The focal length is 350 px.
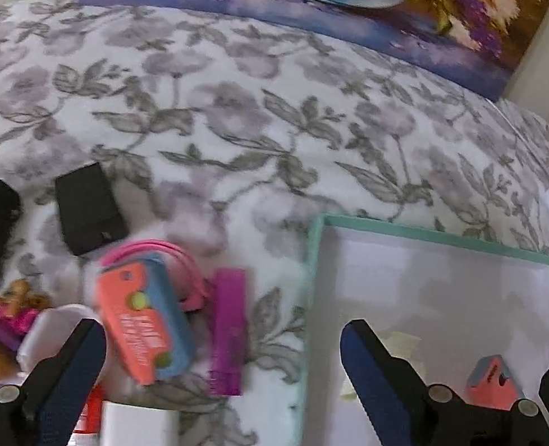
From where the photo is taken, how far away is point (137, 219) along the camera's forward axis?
0.741ft

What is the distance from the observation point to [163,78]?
28.7 centimetres

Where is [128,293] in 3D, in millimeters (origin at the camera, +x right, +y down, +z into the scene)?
(-74, 36, 161)

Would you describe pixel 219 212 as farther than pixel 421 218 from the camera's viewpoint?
No

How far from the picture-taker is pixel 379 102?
1.097ft

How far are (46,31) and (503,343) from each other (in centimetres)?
58.1

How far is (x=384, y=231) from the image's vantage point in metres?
0.24

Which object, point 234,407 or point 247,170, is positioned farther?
point 247,170

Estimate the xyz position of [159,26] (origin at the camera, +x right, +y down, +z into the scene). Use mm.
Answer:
(-120, -220, 322)

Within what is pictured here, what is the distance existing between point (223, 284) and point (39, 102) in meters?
0.24

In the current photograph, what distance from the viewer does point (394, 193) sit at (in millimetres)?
283

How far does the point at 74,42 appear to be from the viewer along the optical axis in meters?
0.29

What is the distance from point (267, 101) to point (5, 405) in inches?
11.58

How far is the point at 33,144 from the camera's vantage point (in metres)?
0.22

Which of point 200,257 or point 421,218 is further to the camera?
point 421,218

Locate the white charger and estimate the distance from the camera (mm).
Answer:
[138,437], 147 mm

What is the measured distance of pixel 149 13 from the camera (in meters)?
0.33

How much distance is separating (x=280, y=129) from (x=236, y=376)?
0.20 meters
